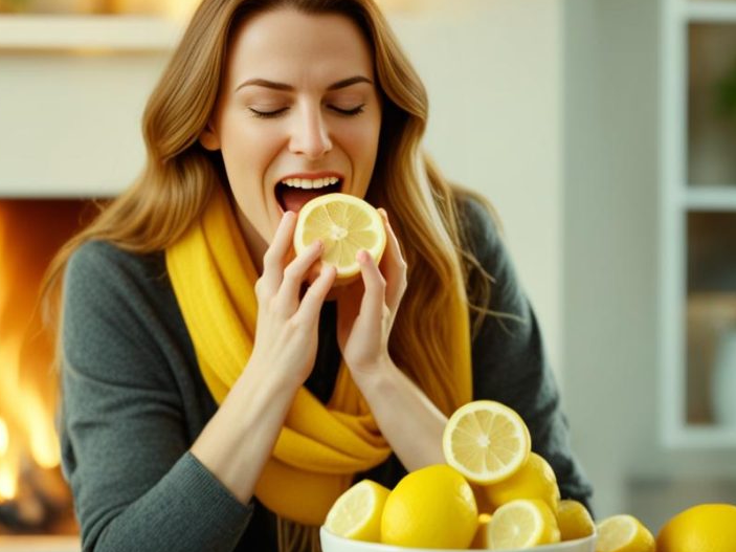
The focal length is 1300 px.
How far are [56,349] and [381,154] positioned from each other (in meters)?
0.52

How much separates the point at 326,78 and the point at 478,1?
4.87 feet

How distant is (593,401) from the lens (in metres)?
3.00

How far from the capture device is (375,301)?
4.67 feet

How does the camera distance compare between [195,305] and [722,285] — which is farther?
[722,285]

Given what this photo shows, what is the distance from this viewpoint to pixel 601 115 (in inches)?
118

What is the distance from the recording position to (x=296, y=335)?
142 cm

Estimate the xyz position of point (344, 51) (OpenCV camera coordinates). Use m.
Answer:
(-0.03, -0.27, 1.57)

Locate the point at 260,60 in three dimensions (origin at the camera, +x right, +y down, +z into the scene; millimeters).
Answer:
(-130, -259, 1562)

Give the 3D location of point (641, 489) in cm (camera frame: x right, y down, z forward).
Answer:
(63, 49, 303)

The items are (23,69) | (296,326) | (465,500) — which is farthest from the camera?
(23,69)

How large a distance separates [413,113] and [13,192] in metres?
1.48

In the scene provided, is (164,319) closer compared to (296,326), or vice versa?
(296,326)

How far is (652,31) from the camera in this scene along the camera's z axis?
2.97 m

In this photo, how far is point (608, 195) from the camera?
3009 millimetres

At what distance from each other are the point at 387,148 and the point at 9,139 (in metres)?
1.40

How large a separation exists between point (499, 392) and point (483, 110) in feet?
4.23

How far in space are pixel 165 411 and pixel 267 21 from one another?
0.49 metres

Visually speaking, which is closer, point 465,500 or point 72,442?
point 465,500

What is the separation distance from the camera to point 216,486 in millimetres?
1370

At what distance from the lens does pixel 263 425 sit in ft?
4.63

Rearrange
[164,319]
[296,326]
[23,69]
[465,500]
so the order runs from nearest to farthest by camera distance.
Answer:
[465,500] < [296,326] < [164,319] < [23,69]

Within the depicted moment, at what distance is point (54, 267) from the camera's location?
1.83m
